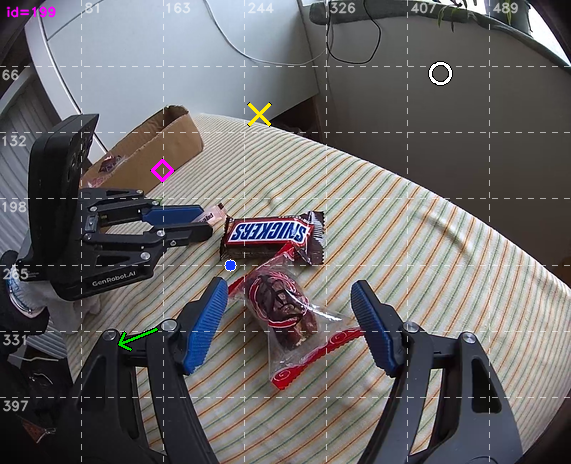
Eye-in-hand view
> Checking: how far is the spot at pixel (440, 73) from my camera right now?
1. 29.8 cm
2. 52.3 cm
1.
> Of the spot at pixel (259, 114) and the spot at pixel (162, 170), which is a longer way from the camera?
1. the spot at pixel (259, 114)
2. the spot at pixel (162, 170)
1.
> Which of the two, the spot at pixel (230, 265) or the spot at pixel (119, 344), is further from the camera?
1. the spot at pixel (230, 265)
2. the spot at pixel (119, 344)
1.
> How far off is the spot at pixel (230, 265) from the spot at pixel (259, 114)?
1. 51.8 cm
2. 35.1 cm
1.
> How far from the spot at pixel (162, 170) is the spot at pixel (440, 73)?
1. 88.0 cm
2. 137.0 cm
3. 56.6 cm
3.
